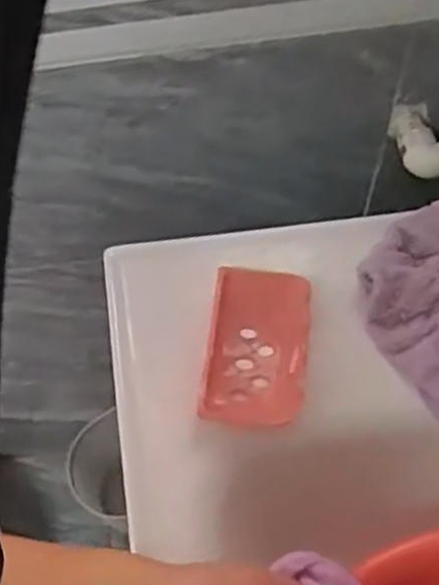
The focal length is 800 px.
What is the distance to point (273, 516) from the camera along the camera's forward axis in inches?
25.93

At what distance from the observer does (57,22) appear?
2.230 ft

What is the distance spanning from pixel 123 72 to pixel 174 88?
0.051 meters

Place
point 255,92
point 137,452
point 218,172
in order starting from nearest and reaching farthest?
1. point 137,452
2. point 255,92
3. point 218,172

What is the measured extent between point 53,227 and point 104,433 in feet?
1.596

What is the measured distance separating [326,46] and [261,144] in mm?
145

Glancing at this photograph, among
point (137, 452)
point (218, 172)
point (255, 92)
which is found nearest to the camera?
point (137, 452)

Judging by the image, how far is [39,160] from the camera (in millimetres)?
813

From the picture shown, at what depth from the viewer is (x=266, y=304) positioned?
2.084ft

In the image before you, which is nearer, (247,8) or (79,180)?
(247,8)

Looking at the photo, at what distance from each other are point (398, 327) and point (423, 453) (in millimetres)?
101

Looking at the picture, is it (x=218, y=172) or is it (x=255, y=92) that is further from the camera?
(x=218, y=172)

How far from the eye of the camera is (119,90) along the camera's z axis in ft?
2.465

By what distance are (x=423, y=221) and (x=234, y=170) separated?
286 mm

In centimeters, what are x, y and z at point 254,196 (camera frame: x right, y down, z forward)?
(3.9, -11.1, 93.5)

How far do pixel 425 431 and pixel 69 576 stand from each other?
1.042 ft

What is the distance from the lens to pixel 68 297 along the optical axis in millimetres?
1042

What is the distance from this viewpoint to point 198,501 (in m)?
0.647

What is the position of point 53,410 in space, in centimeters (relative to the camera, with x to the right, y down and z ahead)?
(-27.8, 19.7, 132.1)

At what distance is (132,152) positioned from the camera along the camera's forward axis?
2.731 ft

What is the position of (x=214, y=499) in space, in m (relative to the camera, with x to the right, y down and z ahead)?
(-0.004, 0.167, 0.648)

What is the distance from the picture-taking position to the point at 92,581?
1.416 ft
